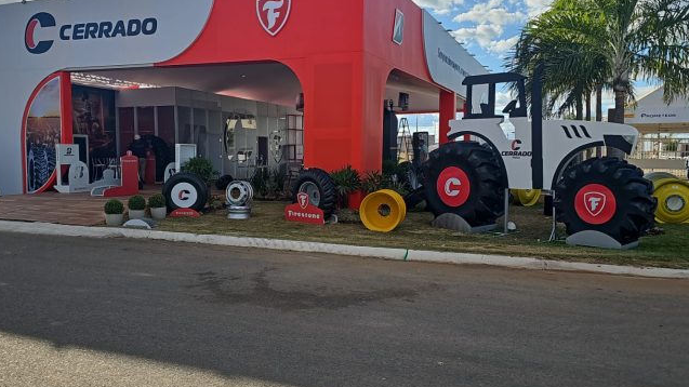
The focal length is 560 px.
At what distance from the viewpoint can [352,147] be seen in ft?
41.3

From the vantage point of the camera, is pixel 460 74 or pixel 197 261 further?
pixel 460 74

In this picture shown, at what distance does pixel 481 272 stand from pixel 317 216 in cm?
438

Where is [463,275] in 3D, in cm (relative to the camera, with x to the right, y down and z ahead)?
(151, 104, 721)

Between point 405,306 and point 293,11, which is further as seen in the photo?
point 293,11

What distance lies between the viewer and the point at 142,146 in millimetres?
19544

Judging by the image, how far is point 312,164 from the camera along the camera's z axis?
12972 millimetres

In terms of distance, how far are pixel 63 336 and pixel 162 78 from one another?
626 inches

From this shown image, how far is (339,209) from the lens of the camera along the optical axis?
1239cm

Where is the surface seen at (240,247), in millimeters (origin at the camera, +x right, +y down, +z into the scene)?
(-1712, 881, 9120)

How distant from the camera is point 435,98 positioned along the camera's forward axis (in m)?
26.5

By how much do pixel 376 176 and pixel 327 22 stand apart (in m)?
3.76

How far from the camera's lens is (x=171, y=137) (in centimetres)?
2038

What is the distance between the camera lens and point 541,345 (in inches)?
183

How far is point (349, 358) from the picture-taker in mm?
4286

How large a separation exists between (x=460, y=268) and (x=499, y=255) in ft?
2.35

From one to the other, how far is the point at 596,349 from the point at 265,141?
21941mm

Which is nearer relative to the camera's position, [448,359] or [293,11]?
[448,359]

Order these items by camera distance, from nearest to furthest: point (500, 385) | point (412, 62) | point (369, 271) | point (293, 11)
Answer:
point (500, 385) < point (369, 271) < point (293, 11) < point (412, 62)

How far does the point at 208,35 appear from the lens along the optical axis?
46.3 feet

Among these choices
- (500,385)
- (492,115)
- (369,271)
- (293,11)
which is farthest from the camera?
(293,11)

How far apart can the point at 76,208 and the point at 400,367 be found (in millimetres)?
10761

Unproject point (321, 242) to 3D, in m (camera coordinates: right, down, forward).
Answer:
(-0.37, 0.79, 8.98)
